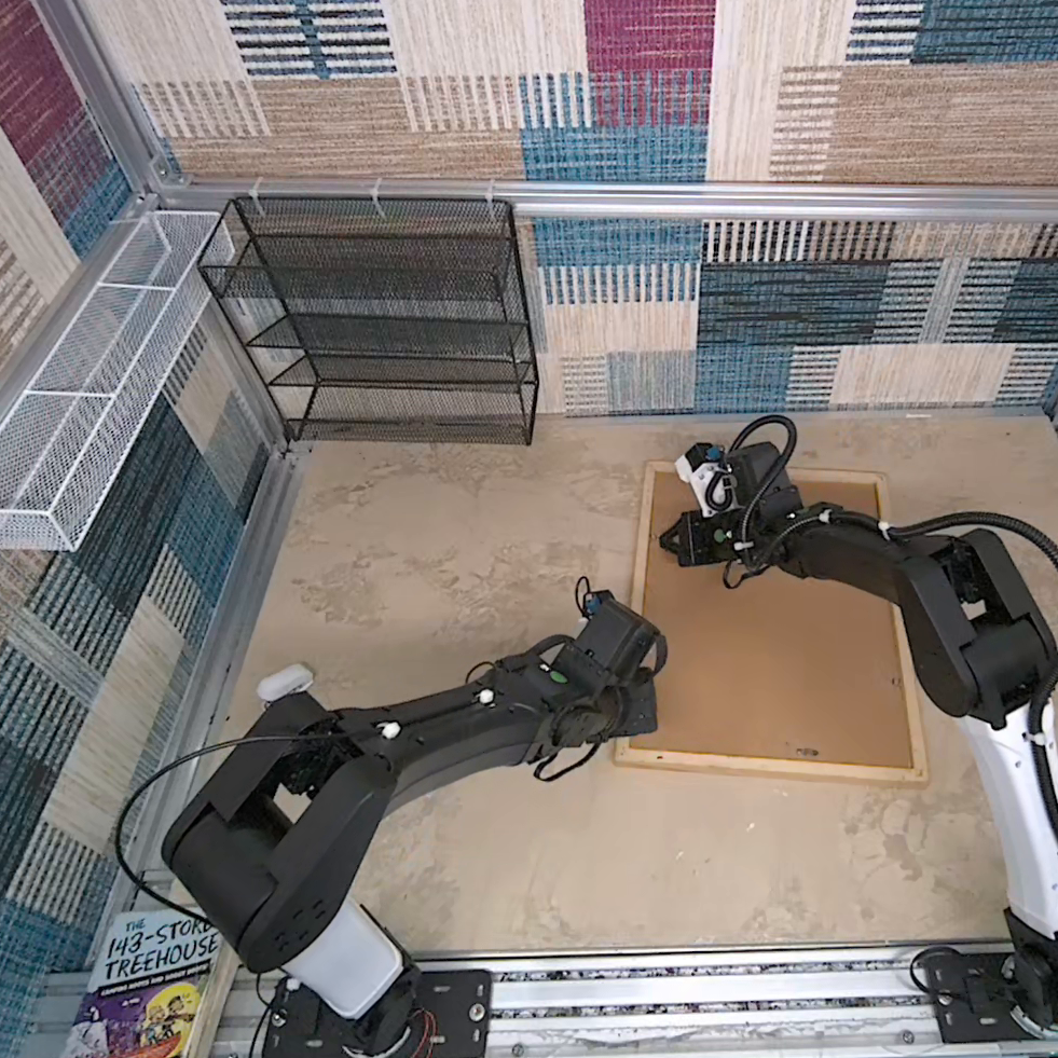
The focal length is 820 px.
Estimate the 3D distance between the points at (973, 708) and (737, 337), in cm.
68.5
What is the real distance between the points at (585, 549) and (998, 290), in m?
0.664
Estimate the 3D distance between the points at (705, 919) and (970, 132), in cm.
90.3
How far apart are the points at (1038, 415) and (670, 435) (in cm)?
57.3
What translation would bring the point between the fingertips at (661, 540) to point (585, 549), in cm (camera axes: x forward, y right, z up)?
2.4, -10.2, -1.3
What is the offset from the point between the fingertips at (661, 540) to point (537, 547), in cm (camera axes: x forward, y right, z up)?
2.3, -16.5, -1.0
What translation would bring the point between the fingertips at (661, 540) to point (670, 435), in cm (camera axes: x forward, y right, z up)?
13.1, 1.6, 14.8
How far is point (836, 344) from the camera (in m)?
1.189
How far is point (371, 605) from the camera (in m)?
1.040
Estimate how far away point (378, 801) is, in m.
0.458
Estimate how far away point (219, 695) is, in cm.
99.1
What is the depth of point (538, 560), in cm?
107.8
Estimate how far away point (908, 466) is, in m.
1.193
